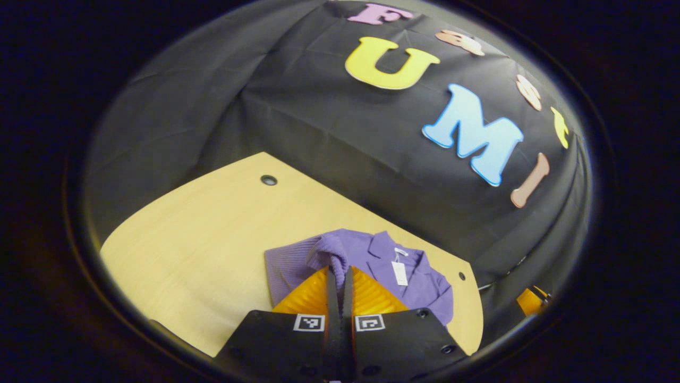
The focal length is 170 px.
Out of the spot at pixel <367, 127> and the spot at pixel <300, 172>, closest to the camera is the spot at pixel <367, 127>.
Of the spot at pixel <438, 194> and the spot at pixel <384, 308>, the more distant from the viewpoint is the spot at pixel <438, 194>.
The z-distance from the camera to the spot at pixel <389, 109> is 562 mm.
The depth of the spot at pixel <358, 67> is 523 mm.
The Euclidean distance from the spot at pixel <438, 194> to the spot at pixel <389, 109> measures 440 mm.
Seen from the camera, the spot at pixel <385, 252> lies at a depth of 477 mm.
